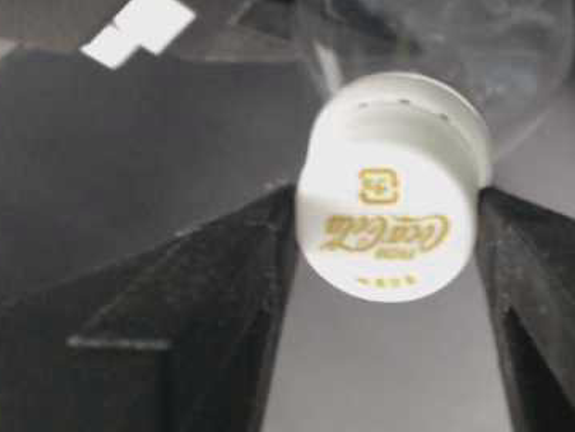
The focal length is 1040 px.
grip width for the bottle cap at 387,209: 26 millimeters
